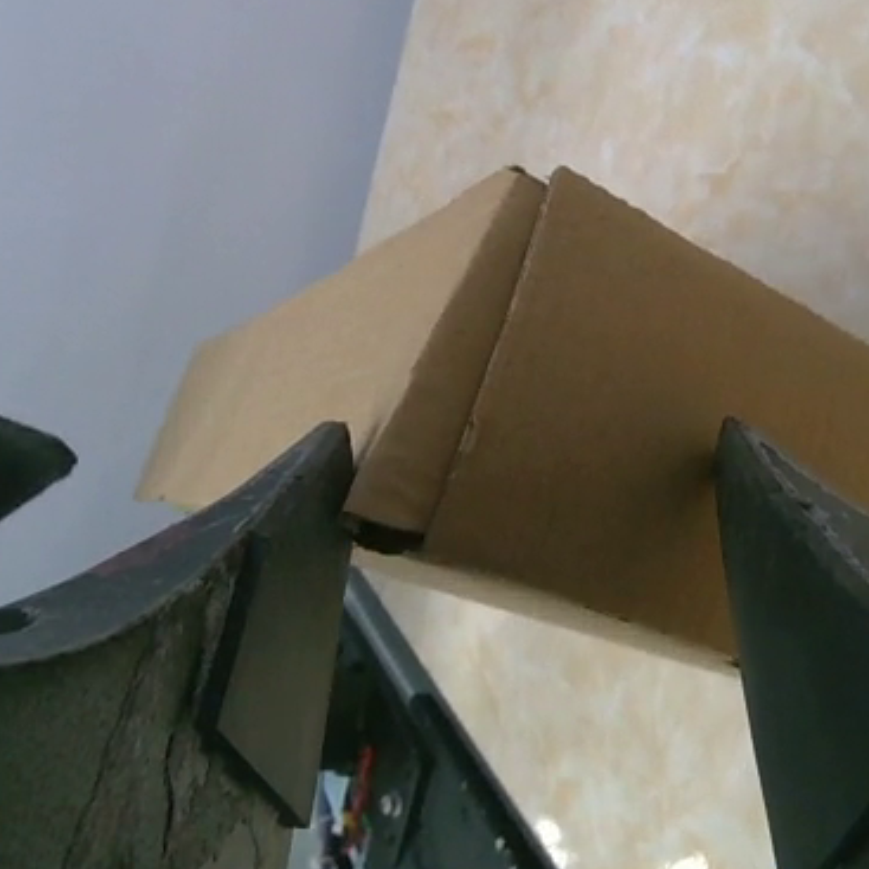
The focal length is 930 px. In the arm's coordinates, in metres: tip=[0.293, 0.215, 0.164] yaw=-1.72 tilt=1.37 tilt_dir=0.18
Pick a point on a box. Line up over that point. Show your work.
Box: pixel (536, 358)
Where the gripper would land: (547, 446)
Error right in the picture ≈ 0.011 m
Error up in the picture ≈ 0.011 m
Picture right, in the arm's axes = (cos(yaw), sin(yaw)) = (cos(-1.72), sin(-1.72)) = (-0.149, -0.989)
Picture up, in the arm's axes = (-sin(yaw), cos(yaw)) = (0.989, -0.149)
Move = error right × picture right + error up × picture up = 0.011 × (-0.149, -0.989) + 0.011 × (0.989, -0.149) = (0.009, -0.013) m
Target = tip + move = (0.293, 0.215) + (0.009, -0.013) = (0.302, 0.202) m
Length of the move = √(0.009² + (-0.013)²) = 0.016 m
Lined up before moving (within 0.02 m)? 0.016 < 0.02, so yes
